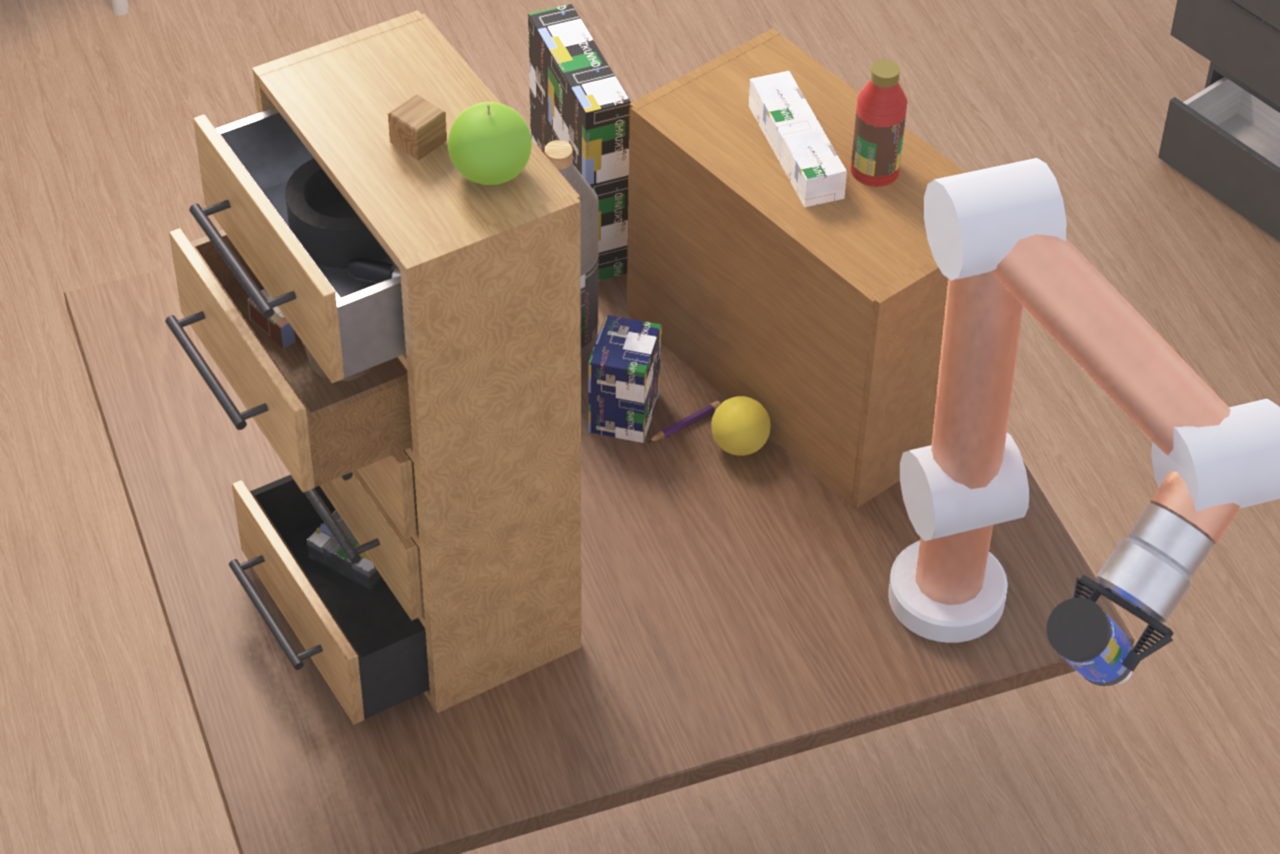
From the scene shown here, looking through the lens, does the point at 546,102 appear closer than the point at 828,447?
No

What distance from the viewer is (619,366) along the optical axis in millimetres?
2973

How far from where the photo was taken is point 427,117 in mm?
2401

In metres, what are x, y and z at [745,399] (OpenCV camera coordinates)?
(0.118, -0.031, 3.011)

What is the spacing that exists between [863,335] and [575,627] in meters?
0.430

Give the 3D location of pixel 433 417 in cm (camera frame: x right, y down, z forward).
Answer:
(-19.0, -0.9, 247.0)

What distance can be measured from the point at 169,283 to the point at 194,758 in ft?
2.638

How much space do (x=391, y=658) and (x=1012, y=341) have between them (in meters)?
0.701

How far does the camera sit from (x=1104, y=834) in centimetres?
364.8

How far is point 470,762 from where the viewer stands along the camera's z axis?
2.746 meters

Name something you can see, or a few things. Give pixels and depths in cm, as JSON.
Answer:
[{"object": "pencil", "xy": [686, 421], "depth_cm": 306.1}]

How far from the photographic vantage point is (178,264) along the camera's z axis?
2.567 m

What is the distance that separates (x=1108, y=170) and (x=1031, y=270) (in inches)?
84.73

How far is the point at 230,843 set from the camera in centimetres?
361.8

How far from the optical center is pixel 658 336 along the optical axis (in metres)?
3.014

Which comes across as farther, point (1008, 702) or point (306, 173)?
point (1008, 702)

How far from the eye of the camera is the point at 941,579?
9.269ft

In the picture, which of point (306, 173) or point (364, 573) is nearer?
point (306, 173)
